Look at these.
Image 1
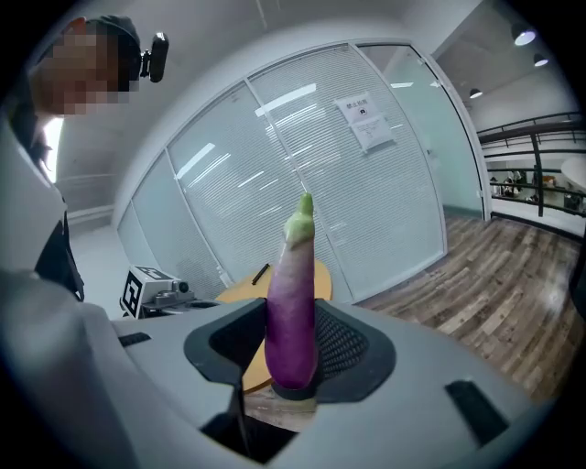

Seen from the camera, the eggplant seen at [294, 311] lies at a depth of 9.8 centimeters.
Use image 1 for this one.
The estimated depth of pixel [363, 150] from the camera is 90.3 centimeters.
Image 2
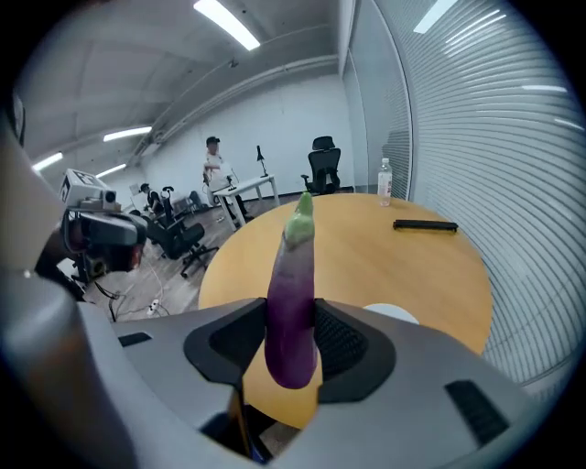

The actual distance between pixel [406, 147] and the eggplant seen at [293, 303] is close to 107.2 centimeters.
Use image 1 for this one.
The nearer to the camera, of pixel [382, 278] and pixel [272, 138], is pixel [272, 138].
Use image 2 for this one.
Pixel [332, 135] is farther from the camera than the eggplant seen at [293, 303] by 226.5 centimeters.
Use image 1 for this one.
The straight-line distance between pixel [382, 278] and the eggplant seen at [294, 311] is 138.2 centimeters.
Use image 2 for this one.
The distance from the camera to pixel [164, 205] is 200.6 centimeters.
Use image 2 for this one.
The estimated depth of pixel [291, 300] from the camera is 10.4 centimeters.
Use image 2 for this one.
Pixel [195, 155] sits 311.4 centimeters from the camera.
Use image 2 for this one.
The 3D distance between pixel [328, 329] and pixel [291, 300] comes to 3.5 centimeters.
